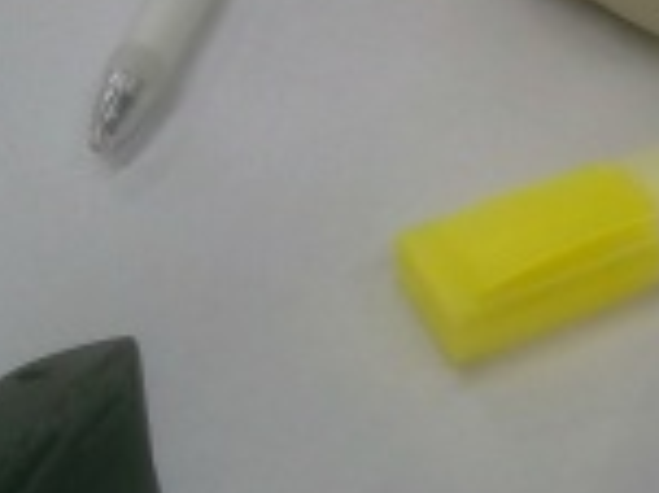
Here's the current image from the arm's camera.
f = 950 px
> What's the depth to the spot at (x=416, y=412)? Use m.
0.148 meters
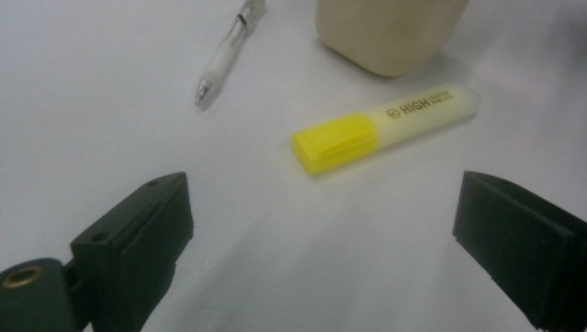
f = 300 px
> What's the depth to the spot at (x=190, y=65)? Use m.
0.201 meters
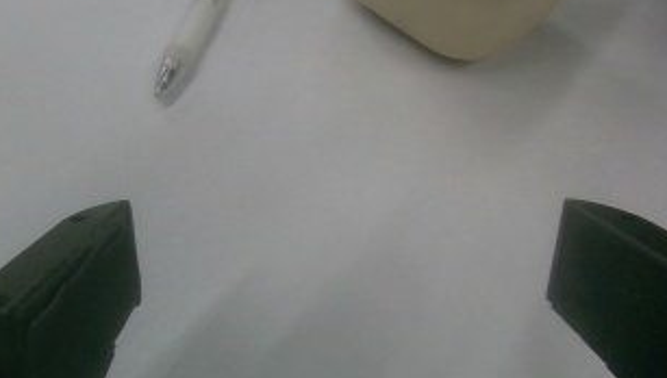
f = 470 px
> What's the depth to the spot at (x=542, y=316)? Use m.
0.146 meters
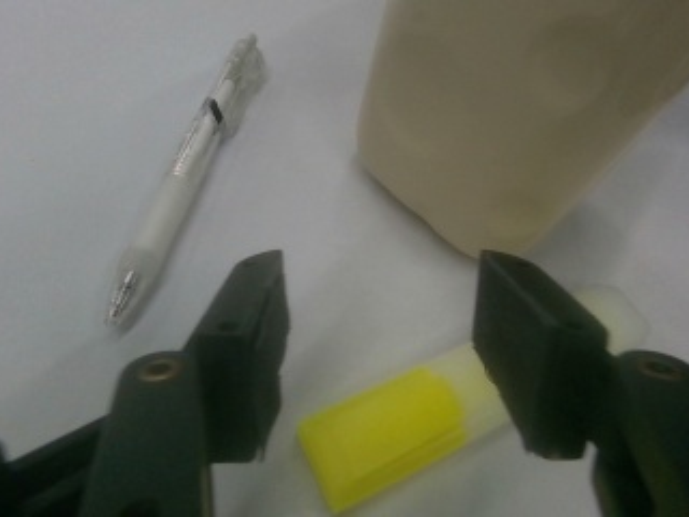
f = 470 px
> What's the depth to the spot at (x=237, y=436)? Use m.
0.074 meters
